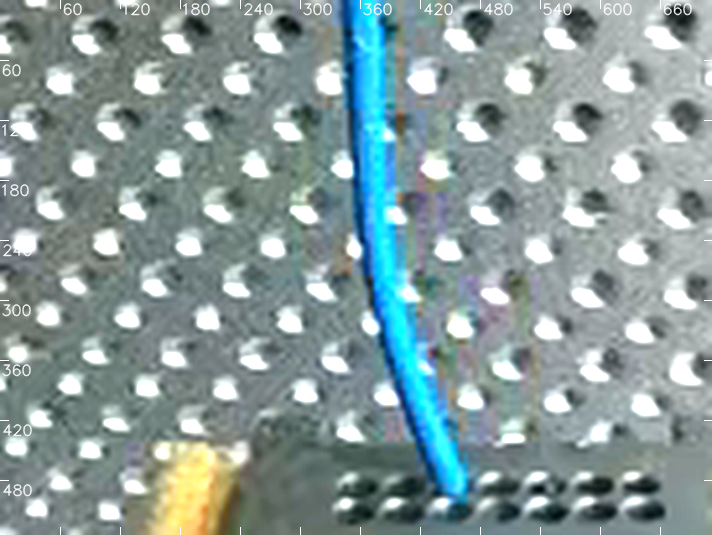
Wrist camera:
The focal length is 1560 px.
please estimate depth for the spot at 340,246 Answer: About 13.5 inches.
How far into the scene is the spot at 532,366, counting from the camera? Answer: I'd estimate 13.7 inches.
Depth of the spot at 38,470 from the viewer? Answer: 15.8 inches from the camera.
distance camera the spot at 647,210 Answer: Looks like 12.5 inches.
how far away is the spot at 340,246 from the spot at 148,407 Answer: Roughly 2.8 inches.
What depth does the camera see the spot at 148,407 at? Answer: It's about 15.0 inches away.
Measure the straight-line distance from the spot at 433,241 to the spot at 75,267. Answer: I get 3.5 inches.
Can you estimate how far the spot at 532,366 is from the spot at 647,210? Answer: They're about 2.0 inches apart.
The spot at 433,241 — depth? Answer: The spot at 433,241 sits about 13.2 inches away.
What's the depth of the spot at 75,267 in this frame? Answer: Estimated at 14.5 inches.
